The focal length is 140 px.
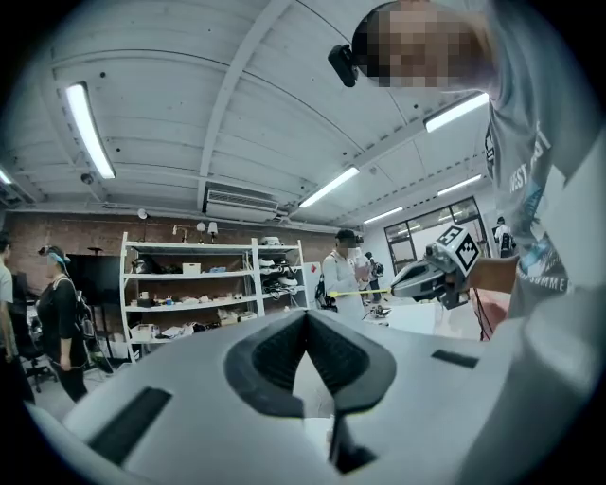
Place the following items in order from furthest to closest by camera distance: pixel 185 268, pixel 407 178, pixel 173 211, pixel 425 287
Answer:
pixel 407 178 → pixel 173 211 → pixel 185 268 → pixel 425 287

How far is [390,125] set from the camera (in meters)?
1.257

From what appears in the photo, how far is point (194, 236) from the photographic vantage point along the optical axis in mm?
2095

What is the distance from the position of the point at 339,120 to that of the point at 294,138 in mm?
528

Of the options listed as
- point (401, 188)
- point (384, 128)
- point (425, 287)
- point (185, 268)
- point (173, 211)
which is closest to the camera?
point (425, 287)

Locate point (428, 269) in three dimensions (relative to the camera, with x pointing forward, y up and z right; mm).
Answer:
(216, -53, 233)

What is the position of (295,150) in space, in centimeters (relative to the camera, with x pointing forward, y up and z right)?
(159.2, 113.2, -10.3)

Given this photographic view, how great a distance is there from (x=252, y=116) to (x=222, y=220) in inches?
72.49

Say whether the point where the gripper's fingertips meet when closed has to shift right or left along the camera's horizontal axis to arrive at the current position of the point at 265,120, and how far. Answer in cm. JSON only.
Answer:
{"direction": "left", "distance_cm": 38.9}

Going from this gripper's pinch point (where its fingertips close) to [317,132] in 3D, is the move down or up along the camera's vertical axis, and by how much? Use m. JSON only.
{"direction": "up", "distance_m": 1.274}

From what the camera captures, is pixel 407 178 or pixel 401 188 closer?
pixel 407 178

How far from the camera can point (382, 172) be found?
7.267 feet

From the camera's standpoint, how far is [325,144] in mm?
1557

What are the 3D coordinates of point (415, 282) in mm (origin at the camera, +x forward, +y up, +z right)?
(206, -71, 191)

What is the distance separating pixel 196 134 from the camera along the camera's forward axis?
105.1cm

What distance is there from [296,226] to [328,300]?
2329 mm

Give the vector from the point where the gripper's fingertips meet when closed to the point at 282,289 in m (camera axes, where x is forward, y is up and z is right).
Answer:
(2.165, -0.738, -0.364)

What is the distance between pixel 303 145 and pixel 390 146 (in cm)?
107.6

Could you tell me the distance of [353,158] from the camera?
6.007ft

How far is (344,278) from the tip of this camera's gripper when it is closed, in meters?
1.077

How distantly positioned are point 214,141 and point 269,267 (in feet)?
6.090

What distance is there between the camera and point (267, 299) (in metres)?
2.542

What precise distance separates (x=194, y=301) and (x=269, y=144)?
85.04 inches

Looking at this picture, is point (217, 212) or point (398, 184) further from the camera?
point (398, 184)

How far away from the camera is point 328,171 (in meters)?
2.100

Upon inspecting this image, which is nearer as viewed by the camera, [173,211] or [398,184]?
[173,211]

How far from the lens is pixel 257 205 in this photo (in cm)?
227.5
